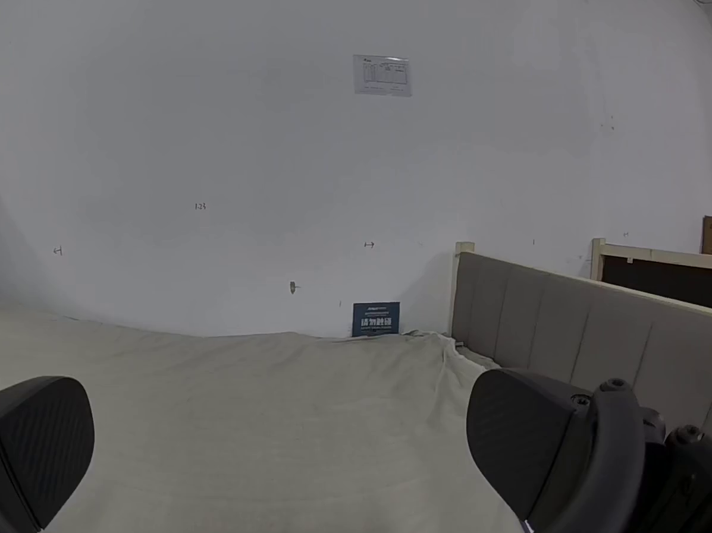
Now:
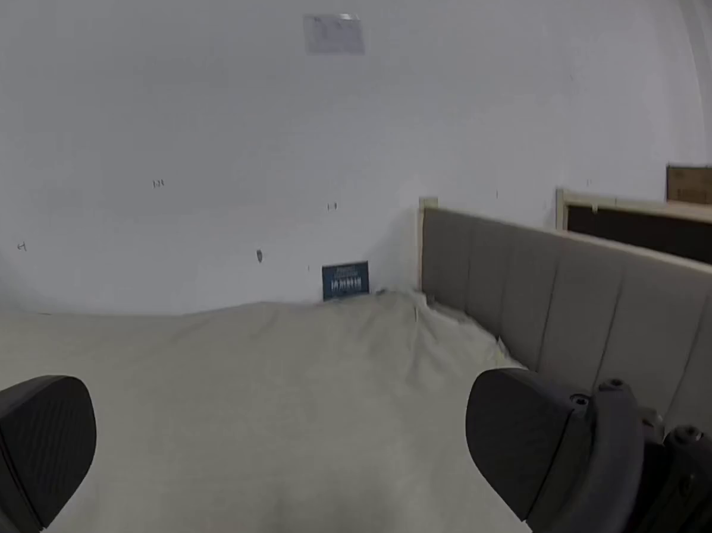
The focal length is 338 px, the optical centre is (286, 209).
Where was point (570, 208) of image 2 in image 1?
[605, 259]
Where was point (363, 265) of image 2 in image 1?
[394, 305]
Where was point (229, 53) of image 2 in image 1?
[279, 87]
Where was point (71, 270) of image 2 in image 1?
[103, 280]
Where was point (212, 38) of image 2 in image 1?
[263, 70]
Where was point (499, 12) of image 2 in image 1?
[542, 58]
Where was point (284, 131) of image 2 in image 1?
[327, 166]
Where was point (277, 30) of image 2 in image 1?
[326, 67]
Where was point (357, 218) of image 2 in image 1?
[392, 258]
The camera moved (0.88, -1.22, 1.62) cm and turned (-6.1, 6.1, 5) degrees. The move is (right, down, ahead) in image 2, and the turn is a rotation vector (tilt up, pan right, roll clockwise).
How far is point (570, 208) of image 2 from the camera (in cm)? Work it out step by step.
Match in image 1: (605, 259)
Lens distortion: too large to triangulate
Estimated depth ≈ 128.4 cm
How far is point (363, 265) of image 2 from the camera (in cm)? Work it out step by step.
Match in image 1: (394, 305)
Lens distortion: small
Without the rotation = (394, 305) rotated by (6.1, -6.1, -5) degrees = (360, 257)
Disparity in y = 257 - 265 = -8 px, too small to triangulate
Estimated depth ≈ 123.5 cm
